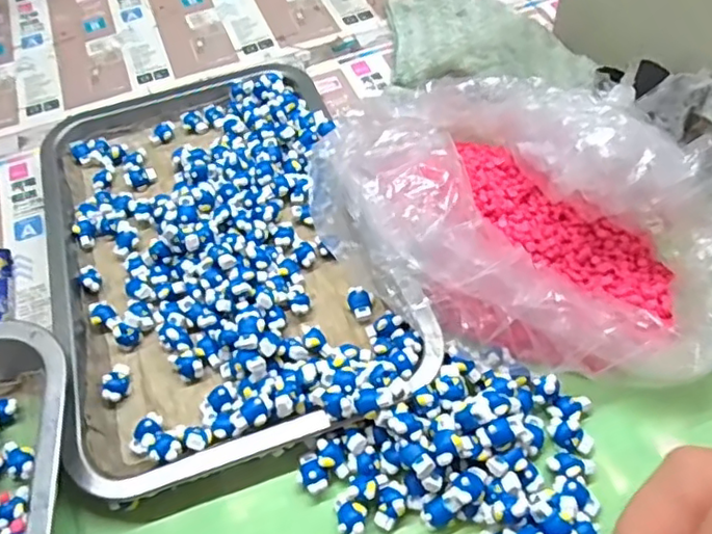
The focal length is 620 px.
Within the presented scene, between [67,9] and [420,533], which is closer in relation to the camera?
[420,533]

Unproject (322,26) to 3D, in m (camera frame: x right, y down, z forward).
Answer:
(-0.031, -0.219, 0.562)

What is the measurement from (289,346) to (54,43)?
0.42m

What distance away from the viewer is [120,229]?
41.8 cm

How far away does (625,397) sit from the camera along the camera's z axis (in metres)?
0.34

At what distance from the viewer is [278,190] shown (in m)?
0.43

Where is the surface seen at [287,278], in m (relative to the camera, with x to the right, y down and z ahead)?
(-0.043, 0.008, 0.386)

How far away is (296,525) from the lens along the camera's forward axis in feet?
1.01

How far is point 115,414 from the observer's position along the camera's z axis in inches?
13.60

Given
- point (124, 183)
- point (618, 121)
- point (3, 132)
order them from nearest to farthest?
point (618, 121) → point (124, 183) → point (3, 132)

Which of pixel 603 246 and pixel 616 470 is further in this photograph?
pixel 603 246

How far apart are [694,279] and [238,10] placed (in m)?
0.46

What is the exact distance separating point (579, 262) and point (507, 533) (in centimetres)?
16.3

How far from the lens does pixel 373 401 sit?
1.022 feet

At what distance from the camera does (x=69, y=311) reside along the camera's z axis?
367 mm

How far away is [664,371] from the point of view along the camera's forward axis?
1.060ft

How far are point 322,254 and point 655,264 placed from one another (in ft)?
0.66

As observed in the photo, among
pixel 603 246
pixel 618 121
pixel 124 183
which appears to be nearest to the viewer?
pixel 618 121

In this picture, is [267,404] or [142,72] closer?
[267,404]

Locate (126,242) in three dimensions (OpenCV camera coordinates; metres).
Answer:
(-0.155, -0.016, 0.410)

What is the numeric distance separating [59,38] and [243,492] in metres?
0.47

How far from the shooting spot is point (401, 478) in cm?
30.9

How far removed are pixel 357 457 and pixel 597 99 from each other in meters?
0.25
